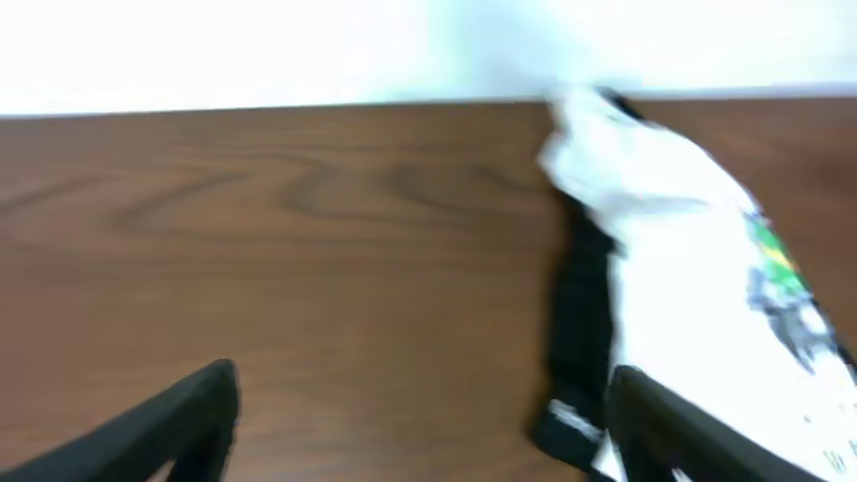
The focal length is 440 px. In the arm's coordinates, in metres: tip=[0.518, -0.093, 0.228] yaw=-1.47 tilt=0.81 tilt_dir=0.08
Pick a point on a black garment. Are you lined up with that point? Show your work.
Black garment: pixel (580, 322)
Going straight down, the gripper lands at: (417, 410)
Gap right in the picture ≈ 0.122 m
Gap up in the picture ≈ 0.063 m
Picture right, in the arm's axes = (cos(yaw), sin(yaw)) = (cos(-1.47), sin(-1.47)) = (0.101, -0.995)
Picture up, in the arm's axes = (-sin(yaw), cos(yaw)) = (0.995, 0.101)
Move = gap right × picture right + gap up × picture up = 0.122 × (0.101, -0.995) + 0.063 × (0.995, 0.101) = (0.075, -0.115) m
Target = tip + move = (0.518, -0.093) + (0.075, -0.115) = (0.593, -0.208) m
Length of the move = √(0.075² + (-0.115)²) = 0.137 m
Lined up (within 0.02 m)? 0.137 ≥ 0.02, so no
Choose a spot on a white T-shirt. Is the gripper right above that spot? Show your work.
White T-shirt: pixel (683, 229)
Going straight down, the gripper lands at: (417, 410)
Gap right in the picture ≈ 0.192 m
Gap up in the picture ≈ 0.124 m
Picture right, in the arm's axes = (cos(yaw), sin(yaw)) = (cos(-1.47), sin(-1.47)) = (0.101, -0.995)
Picture up, in the arm's axes = (-sin(yaw), cos(yaw)) = (0.995, 0.101)
Move = gap right × picture right + gap up × picture up = 0.192 × (0.101, -0.995) + 0.124 × (0.995, 0.101) = (0.143, -0.179) m
Target = tip + move = (0.518, -0.093) + (0.143, -0.179) = (0.661, -0.272) m
Length of the move = √(0.143² + (-0.179)²) = 0.229 m
Lined up (within 0.02 m)? 0.229 ≥ 0.02, so no
